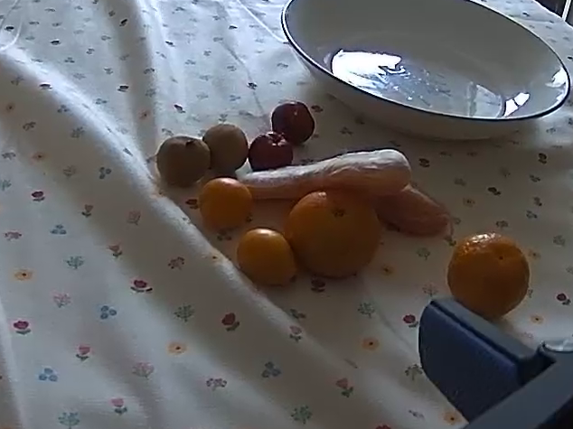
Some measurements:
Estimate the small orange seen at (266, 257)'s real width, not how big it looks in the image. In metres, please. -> 0.026
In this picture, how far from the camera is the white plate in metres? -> 0.484
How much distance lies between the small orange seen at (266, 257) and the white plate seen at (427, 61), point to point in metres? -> 0.262
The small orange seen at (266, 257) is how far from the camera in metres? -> 0.294
